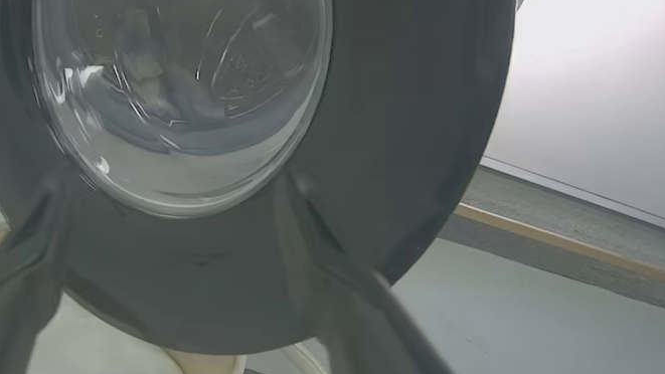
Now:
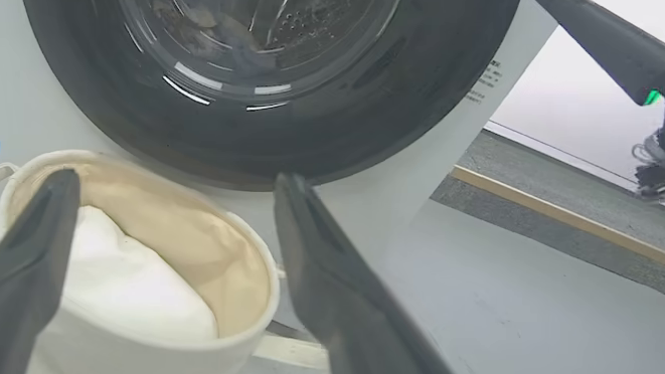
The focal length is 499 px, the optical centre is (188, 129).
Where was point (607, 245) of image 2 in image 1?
[558, 252]
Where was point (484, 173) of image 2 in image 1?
hidden
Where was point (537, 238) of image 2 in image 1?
[493, 251]
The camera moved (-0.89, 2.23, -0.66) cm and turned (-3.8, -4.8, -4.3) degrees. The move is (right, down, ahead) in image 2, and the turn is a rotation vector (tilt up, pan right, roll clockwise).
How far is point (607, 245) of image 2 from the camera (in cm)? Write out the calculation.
Match in image 1: (558, 252)
Lens distortion: too large to triangulate
Depth ~ 130.7 cm
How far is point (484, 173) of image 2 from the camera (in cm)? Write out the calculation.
Match in image 1: hidden, so can't triangulate
Depth ~ 130.2 cm
